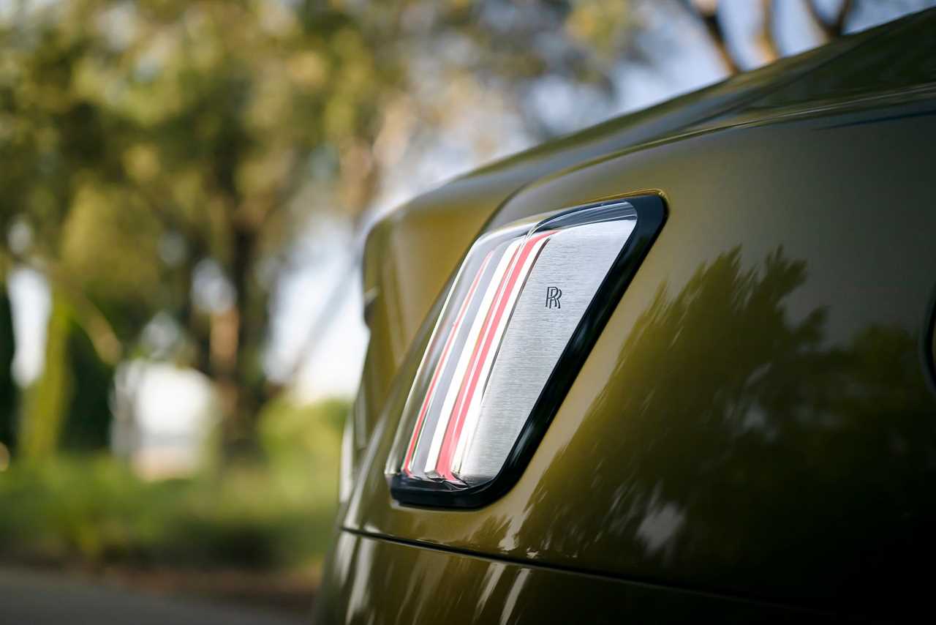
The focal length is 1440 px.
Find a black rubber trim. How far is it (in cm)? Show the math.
Position in the image: (558, 375)
Opposite edges: (454, 507), (665, 206)
Apparent span = √((665 − 454)² + (507 − 206)²) = 368 px
Real span ≈ 30.4 cm
Distance from the camera = focal length × real span ÷ apparent span = 1440 × 30.4 ÷ 368 = 119.0 cm
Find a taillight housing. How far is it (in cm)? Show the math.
Position in the image: (513, 347)
Opposite edges: (409, 502), (611, 201)
Apparent span = √((611 − 409)² + (502 − 201)²) = 362 px
Real span ≈ 30.9 cm
Distance from the camera = focal length × real span ÷ apparent span = 1440 × 30.9 ÷ 362 = 122.9 cm
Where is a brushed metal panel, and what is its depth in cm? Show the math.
Position in the image: (539, 336)
Opposite edges: (466, 481), (597, 223)
Apparent span = √((597 − 466)² + (481 − 223)²) = 289 px
Real span ≈ 24.4 cm
Distance from the camera = focal length × real span ÷ apparent span = 1440 × 24.4 ÷ 289 = 121.6 cm
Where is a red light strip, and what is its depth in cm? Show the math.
Position in the image: (482, 356)
Opposite edges: (437, 472), (532, 236)
Apparent span = √((532 − 437)² + (472 − 236)²) = 254 px
Real span ≈ 22.1 cm
Distance from the camera = focal length × real span ÷ apparent span = 1440 × 22.1 ÷ 254 = 125.3 cm
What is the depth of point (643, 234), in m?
1.200
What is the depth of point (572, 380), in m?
1.184
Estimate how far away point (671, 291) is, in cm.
116.3
